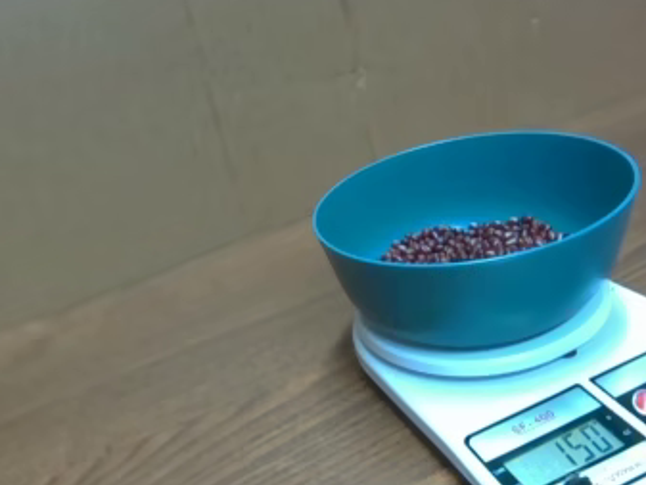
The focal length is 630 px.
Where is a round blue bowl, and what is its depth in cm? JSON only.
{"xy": [553, 175], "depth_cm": 37.6}
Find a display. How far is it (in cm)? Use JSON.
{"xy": [577, 447], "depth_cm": 28.0}
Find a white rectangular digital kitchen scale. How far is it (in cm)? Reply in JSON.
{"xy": [629, 401], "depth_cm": 29.1}
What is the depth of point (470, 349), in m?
0.322
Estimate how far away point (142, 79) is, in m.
0.549
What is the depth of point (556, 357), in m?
0.315
